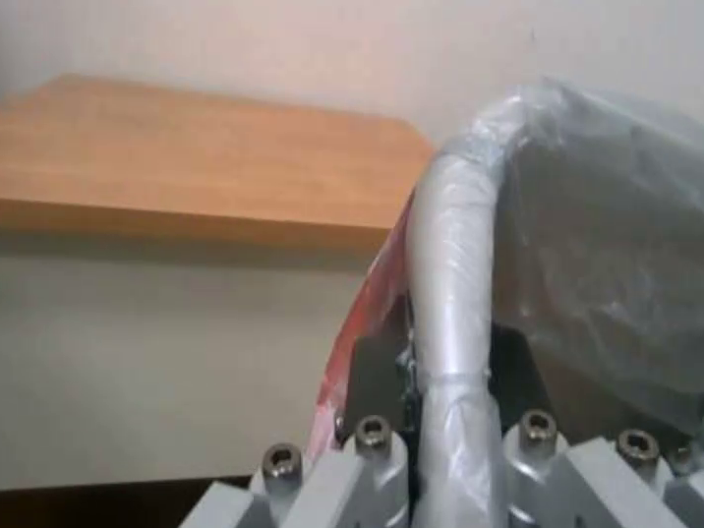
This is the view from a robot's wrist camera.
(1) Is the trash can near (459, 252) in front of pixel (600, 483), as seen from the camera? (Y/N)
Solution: N
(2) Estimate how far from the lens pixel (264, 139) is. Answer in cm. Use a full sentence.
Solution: Pixel (264, 139) sits 45.0 centimetres from the camera.
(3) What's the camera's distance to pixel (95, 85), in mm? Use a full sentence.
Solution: Seen from the camera, pixel (95, 85) lies at a depth of 553 millimetres.
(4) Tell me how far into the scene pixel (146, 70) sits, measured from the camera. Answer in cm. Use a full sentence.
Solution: The camera is separated from pixel (146, 70) by 58.2 centimetres.
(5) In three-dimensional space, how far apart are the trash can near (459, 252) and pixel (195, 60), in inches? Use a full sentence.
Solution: The distance separating the trash can near (459, 252) and pixel (195, 60) is roughly 21.5 inches.
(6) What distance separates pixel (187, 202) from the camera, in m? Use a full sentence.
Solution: The camera is separated from pixel (187, 202) by 0.316 metres.
